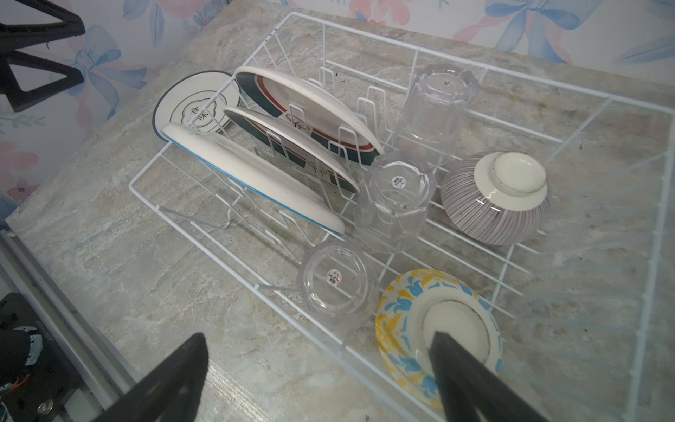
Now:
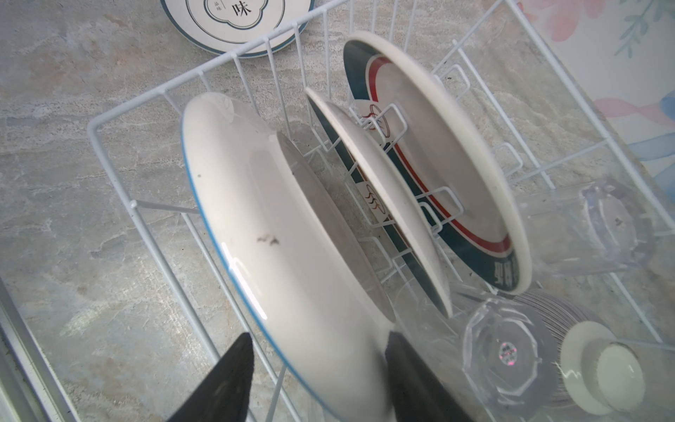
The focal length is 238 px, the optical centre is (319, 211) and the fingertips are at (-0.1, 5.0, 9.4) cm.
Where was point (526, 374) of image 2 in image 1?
[418, 187]
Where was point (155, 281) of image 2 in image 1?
[194, 289]
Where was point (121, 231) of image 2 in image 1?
[165, 269]
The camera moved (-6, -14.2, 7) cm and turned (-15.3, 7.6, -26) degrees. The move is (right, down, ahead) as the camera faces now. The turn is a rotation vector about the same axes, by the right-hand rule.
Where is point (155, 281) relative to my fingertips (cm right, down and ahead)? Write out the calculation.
Same point in image 1: (194, 289)
Lens distortion: small
Without the rotation = (194, 289) rotated by (15.3, -7.6, 26) degrees = (145, 155)
Parallax in y = 155 - 281 = -126 px
Pixels from centre = 155 - 211 = -56 px
Depth = (focal length * move down - pixels from centre * move ahead) / parallax = (238 * (-14.2) - (-56) * 7) / (-126) = (-3379.6 - (-392)) / (-126) = -2987.6 / (-126) = 23.7 cm
Right of the camera ~ -16.3 cm
Down from the camera ~ 6.6 cm
From the fingertips = (right, down, depth) - fingertips = (-16.3, 6.6, 23.7) - (-0.1, 5.0, 9.4) = (-16.2, 1.6, 14.3) cm
Is that point where the fingertips would close? no
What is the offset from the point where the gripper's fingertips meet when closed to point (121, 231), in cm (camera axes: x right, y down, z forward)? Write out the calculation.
Same point in image 1: (165, 269)
Lens distortion: small
Without the rotation = (165, 269) rotated by (15.3, -7.6, 26) degrees = (118, 120)
Parallax in y = 120 - 231 = -111 px
Pixels from centre = 120 - 211 = -91 px
Depth = (focal length * move down - pixels from centre * move ahead) / parallax = (238 * (-14.2) - (-91) * 7) / (-111) = (-3379.6 - (-637)) / (-111) = -2742.6 / (-111) = 24.7 cm
Right of the camera = (x - centre x) * depth / focal length = (121 - 319) * 24.7 / 238 = -20.5 cm
Down from the camera = (y - centre y) * depth / focal length = (231 - 211) * 24.7 / 238 = 2.1 cm
From the fingertips = (right, down, depth) - fingertips = (-20.5, 2.1, 24.7) - (-0.1, 5.0, 9.4) = (-20.4, -2.9, 15.3) cm
Is that point where the fingertips would close? no
